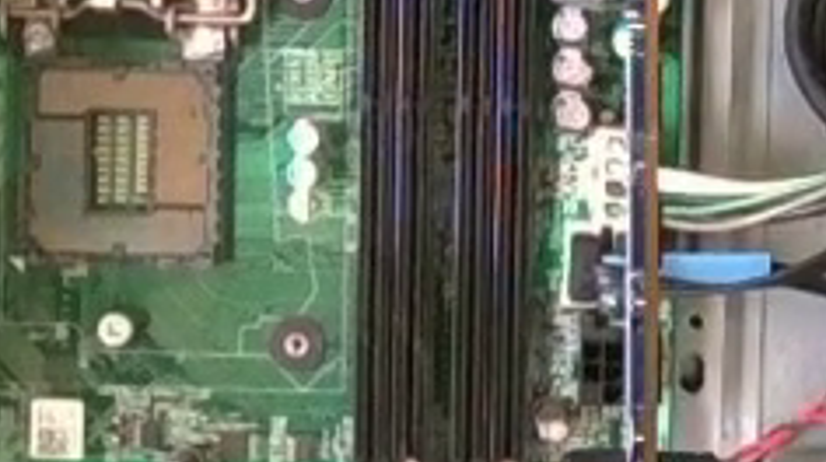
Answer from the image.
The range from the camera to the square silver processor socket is 0.293 m.
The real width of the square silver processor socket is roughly 0.040 m.
